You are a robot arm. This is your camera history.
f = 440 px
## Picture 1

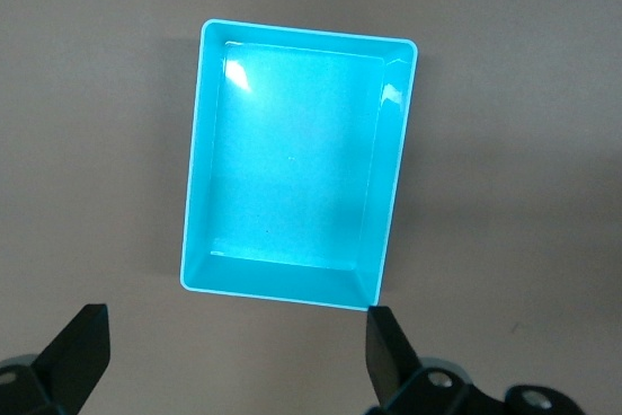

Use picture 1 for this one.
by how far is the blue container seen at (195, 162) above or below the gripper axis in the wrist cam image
up 3.4 centimetres

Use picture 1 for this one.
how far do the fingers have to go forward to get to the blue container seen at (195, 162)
36.7 centimetres

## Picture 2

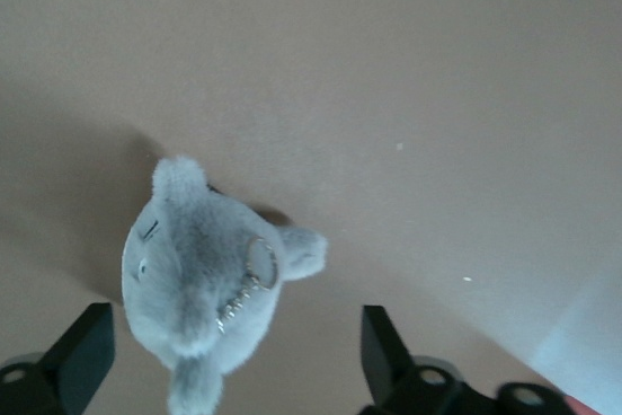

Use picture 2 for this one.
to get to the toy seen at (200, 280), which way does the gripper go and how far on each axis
left 1.7 centimetres, then up 1.2 centimetres, then forward 2.1 centimetres

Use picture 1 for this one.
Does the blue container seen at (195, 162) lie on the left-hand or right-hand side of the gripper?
left

